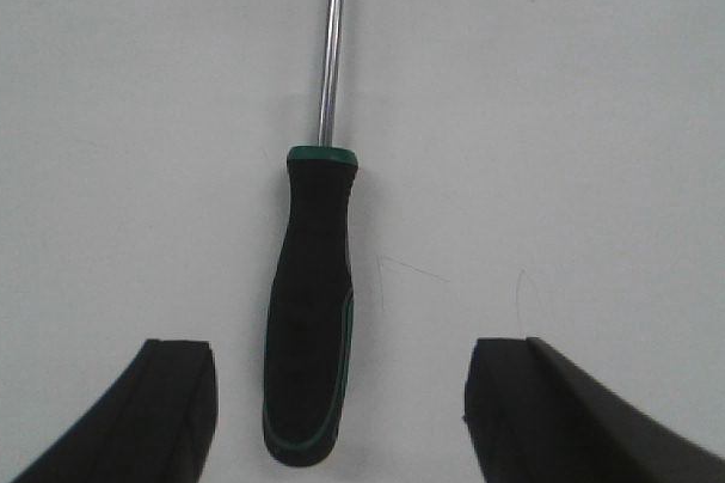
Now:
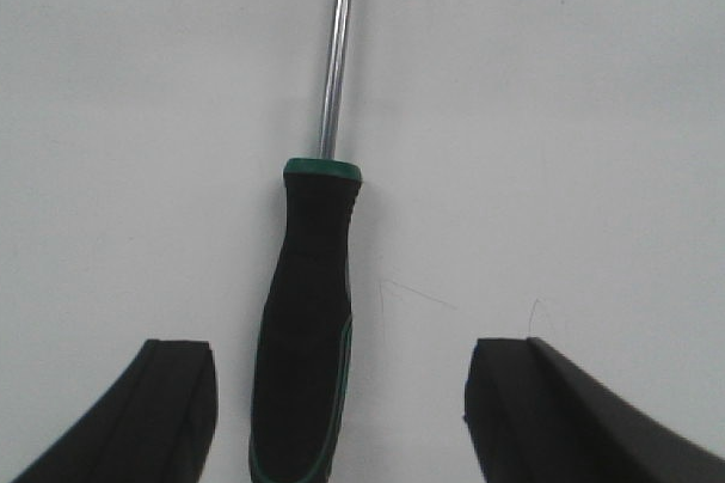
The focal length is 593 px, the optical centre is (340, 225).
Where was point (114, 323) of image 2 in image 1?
[134, 304]
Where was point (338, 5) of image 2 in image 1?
[332, 7]
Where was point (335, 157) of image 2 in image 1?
[333, 144]
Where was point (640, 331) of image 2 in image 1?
[618, 297]
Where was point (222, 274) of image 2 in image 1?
[233, 256]
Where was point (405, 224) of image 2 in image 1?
[399, 205]
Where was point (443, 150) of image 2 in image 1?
[431, 136]
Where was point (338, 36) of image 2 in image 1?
[332, 35]
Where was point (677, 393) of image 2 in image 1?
[654, 353]
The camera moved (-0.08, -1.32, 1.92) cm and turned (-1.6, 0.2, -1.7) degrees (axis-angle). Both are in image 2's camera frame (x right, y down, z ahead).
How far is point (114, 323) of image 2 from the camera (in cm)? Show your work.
Same point in image 1: (134, 304)
Lens distortion: small
With the camera's turn undone = (134, 304) rotated by (1.6, -0.2, 1.7) degrees = (130, 281)
Parallax in y = 281 − 323 = -42 px
Pixels from centre = 281 − 225 = 56 px
Depth = (focal length × move down − pixels from centre × move ahead) / parallax = (593 × (-1.32) − 56 × 1.92) / (-42) = (-782.76 − 107.52) / (-42) = -890.28 / (-42) = 21.2 cm
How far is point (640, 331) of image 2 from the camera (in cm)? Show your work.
Same point in image 1: (618, 297)
Lens distortion: small
With the camera's turn undone = (618, 297) rotated by (1.6, -0.2, 1.7) degrees = (613, 288)
Parallax in y = 288 − 331 = -43 px
Pixels from centre = 288 − 225 = 63 px
Depth = (focal length × move down − pixels from centre × move ahead) / parallax = (593 × (-1.32) − 63 × 1.92) / (-43) = (-782.76 − 120.96) / (-43) = -903.72 / (-43) = 21.0 cm
